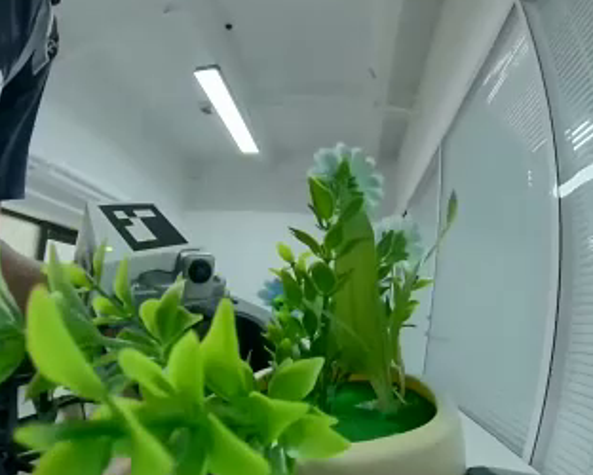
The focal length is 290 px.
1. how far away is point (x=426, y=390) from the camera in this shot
About 7.3 cm.
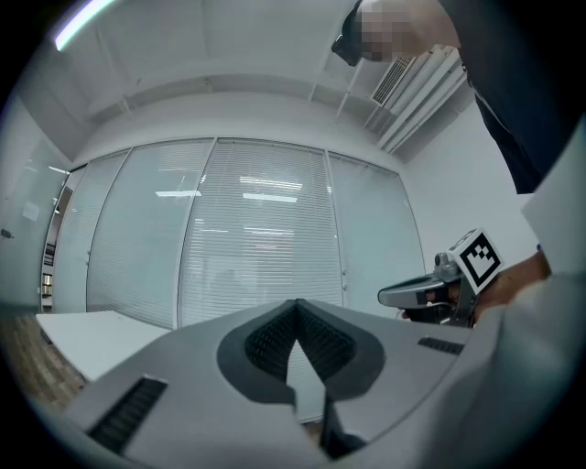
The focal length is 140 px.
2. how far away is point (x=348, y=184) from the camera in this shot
About 91.2 cm.
